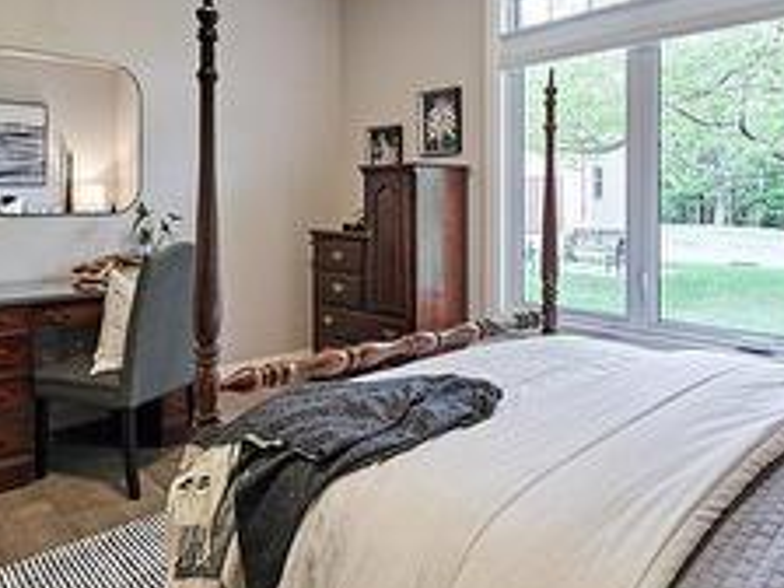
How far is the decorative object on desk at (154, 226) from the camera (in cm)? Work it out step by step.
Edges: (130, 228), (185, 228)
Real span ≈ 30.5 cm
Apparent span = 185 - 130 = 55 px
Focal length ≈ 650 px
Distance from the camera = focal length * real span / apparent span = 650 * 30.5 / 55 = 360.5 cm
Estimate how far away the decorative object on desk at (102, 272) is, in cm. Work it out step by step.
Edges: (72, 282), (142, 258)
Real span ≈ 36.5 cm
Apparent span = sqrt((142 - 72)^2 + (282 - 258)^2) = 74 px
Distance from the camera = focal length * real span / apparent span = 650 * 36.5 / 74 = 320.6 cm
